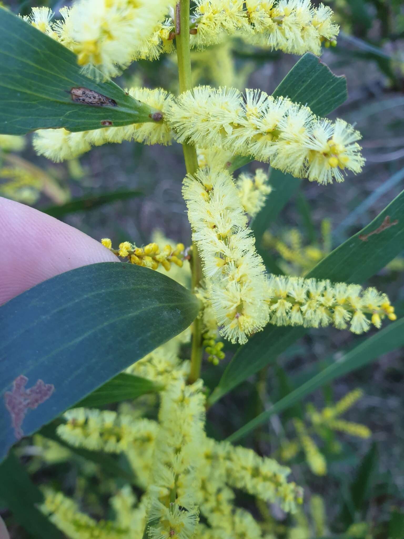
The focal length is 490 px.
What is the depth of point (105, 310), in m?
0.07
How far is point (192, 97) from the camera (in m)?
0.07
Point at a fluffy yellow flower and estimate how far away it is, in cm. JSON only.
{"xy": [266, 131], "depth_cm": 7.2}
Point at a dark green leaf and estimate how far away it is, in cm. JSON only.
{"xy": [308, 92], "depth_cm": 8.8}
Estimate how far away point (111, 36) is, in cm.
6.1
